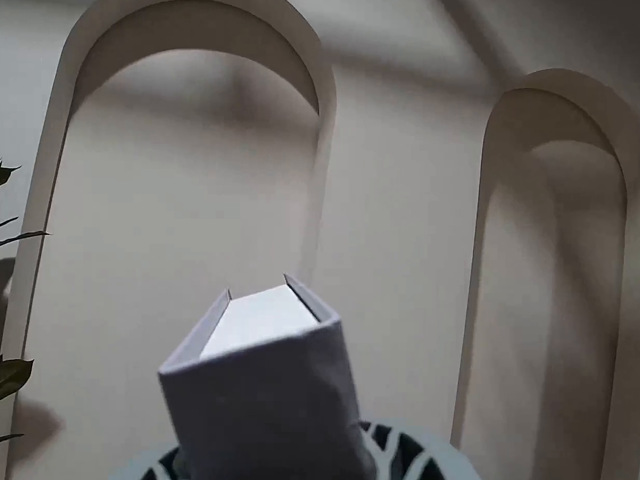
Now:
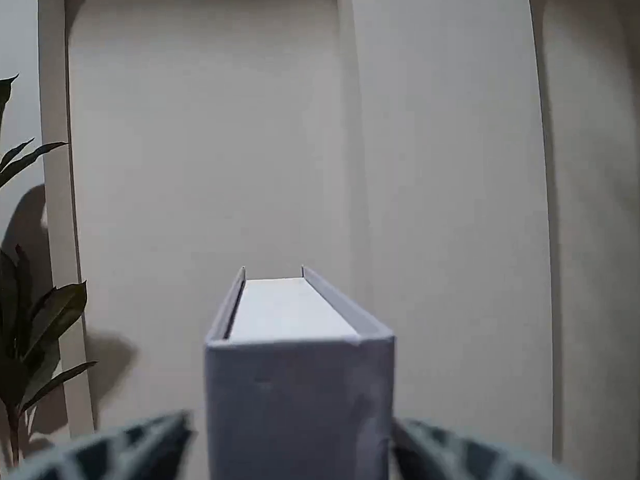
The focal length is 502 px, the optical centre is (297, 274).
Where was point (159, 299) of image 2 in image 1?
[94, 380]
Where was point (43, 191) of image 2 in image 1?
[12, 264]
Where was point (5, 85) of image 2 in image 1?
[5, 172]
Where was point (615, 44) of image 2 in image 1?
[548, 232]
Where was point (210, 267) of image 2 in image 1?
[149, 360]
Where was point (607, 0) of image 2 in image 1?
[549, 193]
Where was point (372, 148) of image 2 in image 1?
[318, 291]
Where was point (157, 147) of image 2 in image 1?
[126, 241]
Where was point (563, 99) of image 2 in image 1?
[493, 273]
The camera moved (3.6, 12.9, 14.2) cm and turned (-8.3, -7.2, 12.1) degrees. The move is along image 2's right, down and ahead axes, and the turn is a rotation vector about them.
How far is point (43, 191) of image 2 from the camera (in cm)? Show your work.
Match in image 1: (12, 264)
Lens distortion: too large to triangulate
Depth by eye ≈ 120.0 cm
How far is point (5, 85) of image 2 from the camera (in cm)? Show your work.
Match in image 1: (5, 172)
Lens distortion: too large to triangulate
Depth by eye ≈ 97.0 cm
